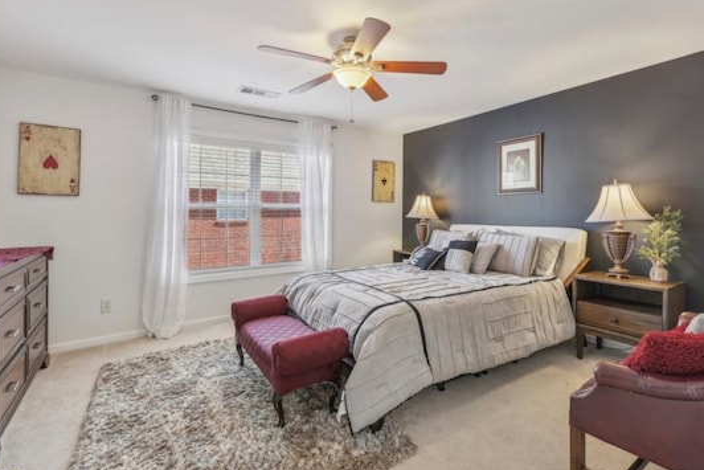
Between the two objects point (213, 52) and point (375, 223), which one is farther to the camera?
point (375, 223)

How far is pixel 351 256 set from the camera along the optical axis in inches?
195

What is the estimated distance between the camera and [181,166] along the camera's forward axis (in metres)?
3.65

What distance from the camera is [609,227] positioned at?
3122 mm

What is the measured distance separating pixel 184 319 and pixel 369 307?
2487 millimetres

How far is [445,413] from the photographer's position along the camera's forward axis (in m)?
2.24

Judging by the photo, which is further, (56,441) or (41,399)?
(41,399)

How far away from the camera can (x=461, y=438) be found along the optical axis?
1999mm

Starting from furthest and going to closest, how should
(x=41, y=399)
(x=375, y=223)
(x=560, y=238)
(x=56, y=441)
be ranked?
1. (x=375, y=223)
2. (x=560, y=238)
3. (x=41, y=399)
4. (x=56, y=441)

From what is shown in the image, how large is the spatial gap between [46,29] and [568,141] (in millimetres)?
4273

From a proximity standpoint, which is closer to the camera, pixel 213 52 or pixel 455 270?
pixel 213 52

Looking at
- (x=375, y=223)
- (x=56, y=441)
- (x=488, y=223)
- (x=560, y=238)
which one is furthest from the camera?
(x=375, y=223)

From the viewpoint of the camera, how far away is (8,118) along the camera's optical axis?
301cm

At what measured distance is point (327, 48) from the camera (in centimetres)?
250

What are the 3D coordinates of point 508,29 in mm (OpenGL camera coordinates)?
(1026, 1342, -2204)

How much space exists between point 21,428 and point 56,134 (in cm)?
233

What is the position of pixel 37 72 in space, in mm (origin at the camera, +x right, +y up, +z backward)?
(-2680, 1399, -3063)

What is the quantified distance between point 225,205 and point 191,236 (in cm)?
49

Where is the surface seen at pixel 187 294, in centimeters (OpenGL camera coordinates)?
(-173, -62, -384)

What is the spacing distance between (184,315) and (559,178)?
13.4ft

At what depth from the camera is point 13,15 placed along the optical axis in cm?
218

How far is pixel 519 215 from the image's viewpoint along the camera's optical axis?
3828 millimetres

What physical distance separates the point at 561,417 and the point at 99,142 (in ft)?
14.1
